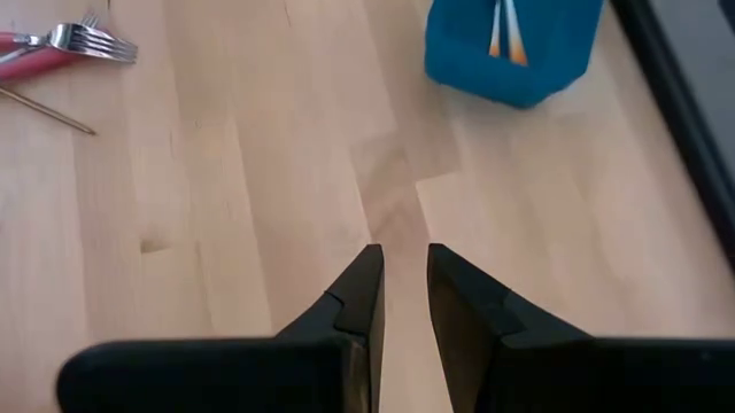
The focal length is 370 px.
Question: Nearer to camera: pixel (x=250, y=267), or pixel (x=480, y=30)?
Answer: Pixel (x=250, y=267), it seems.

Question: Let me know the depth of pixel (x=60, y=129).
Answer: About 0.326 m from the camera.

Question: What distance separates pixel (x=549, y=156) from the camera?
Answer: Somewhere near 0.330 m.

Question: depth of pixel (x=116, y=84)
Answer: I'd say 0.337 m.

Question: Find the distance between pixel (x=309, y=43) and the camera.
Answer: Estimated at 0.351 m.

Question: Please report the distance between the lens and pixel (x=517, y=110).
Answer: Maybe 0.340 m.

